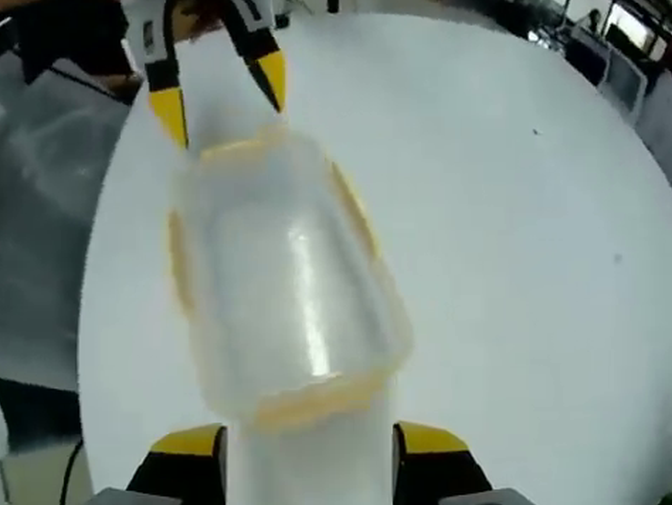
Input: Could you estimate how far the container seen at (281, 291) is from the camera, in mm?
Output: Maybe 224 mm.
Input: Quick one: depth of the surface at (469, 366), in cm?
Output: Depth: 19.9 cm.
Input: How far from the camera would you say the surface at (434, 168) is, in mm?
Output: That's 291 mm.
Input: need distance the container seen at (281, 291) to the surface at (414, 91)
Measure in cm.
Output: They're about 32.7 cm apart.
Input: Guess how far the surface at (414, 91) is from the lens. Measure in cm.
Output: The surface at (414, 91) sits about 36.4 cm away.
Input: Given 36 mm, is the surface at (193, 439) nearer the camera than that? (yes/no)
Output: No.
